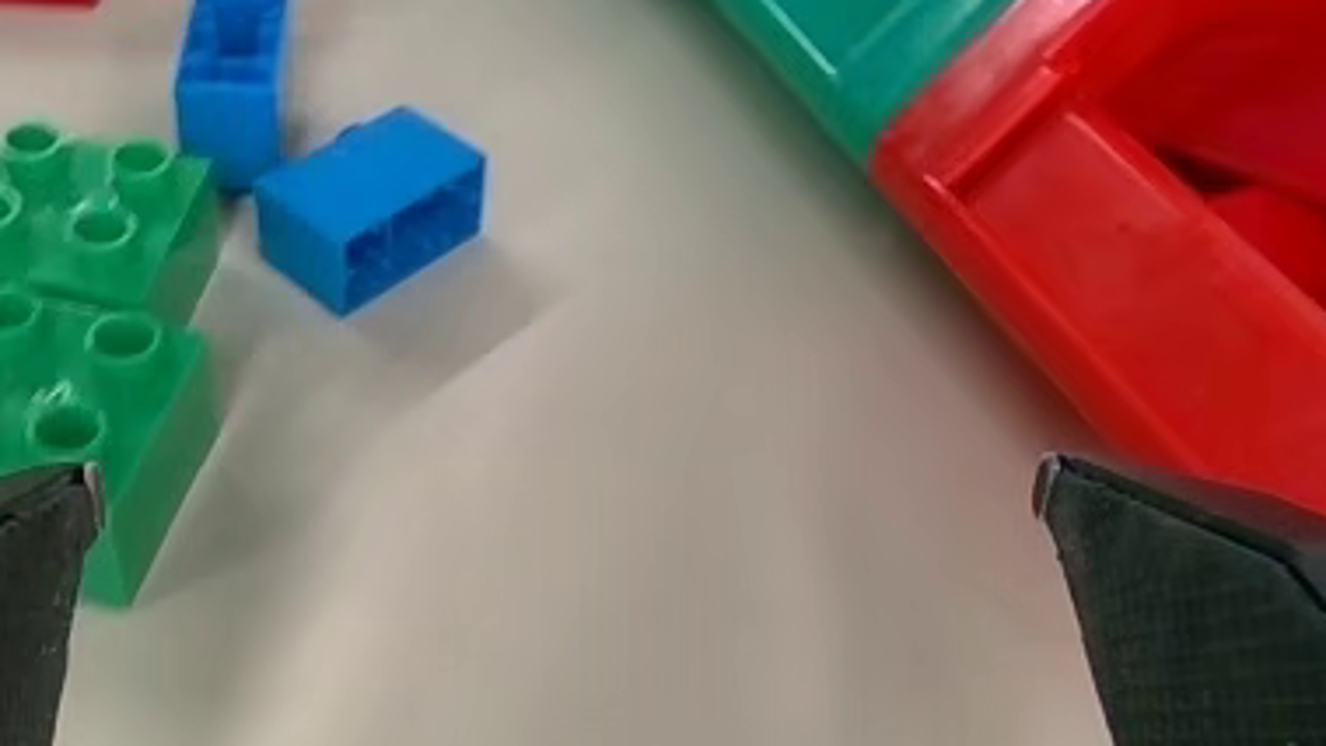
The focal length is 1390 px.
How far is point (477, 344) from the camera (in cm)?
22.0
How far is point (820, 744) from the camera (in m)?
0.17
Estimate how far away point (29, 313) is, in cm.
17.7
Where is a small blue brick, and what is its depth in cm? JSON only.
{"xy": [372, 208], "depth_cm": 21.5}
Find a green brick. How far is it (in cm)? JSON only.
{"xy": [29, 383], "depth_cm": 17.3}
